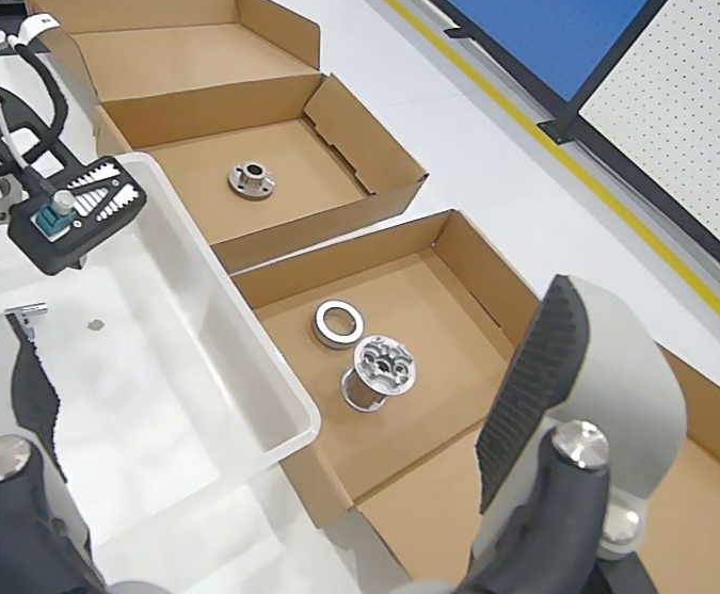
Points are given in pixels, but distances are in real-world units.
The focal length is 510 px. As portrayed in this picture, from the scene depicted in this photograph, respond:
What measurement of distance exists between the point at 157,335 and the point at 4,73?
0.396 meters

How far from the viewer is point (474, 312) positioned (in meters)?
0.577

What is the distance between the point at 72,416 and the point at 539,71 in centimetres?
196.2

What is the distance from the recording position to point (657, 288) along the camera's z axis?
1547 mm

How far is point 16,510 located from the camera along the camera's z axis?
7.0 cm

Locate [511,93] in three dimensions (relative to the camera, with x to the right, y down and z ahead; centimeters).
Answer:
(58.5, -77.1, 198.6)

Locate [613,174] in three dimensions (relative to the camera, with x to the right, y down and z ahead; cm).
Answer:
(90.2, -42.2, 187.3)

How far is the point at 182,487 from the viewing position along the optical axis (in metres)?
0.380

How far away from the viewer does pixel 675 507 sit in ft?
1.357

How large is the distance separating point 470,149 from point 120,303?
4.614ft

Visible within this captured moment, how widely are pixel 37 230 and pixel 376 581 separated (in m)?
0.336

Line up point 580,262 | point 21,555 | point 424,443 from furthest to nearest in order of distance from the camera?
point 580,262, point 424,443, point 21,555

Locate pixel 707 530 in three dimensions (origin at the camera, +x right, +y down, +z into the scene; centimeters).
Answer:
(25.6, 17.4, 40.5)

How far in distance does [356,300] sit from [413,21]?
195.5 centimetres

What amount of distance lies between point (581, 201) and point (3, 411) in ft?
5.932

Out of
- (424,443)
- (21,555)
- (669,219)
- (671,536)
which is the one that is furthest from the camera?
(669,219)

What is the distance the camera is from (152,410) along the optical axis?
401 mm

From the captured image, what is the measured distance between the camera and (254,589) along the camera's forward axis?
1.194 feet

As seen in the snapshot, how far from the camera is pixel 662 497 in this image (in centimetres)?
41.8

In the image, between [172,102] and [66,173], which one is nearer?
[66,173]

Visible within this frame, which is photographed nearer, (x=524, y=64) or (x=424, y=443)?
(x=424, y=443)

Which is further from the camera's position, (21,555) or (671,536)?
(671,536)

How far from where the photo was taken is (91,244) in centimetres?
26.0
